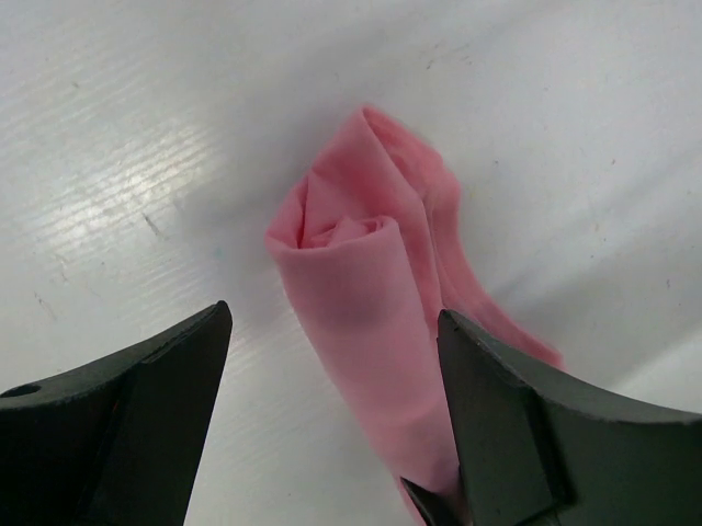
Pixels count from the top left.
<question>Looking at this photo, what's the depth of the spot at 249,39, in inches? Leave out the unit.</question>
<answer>7.8</answer>
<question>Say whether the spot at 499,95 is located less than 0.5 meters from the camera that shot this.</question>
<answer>Yes</answer>
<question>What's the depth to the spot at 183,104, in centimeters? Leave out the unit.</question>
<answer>19.8</answer>
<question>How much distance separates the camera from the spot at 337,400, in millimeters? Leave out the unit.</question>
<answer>256</answer>
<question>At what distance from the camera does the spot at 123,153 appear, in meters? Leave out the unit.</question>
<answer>0.197</answer>
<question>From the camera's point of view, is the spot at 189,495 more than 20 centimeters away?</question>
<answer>No</answer>
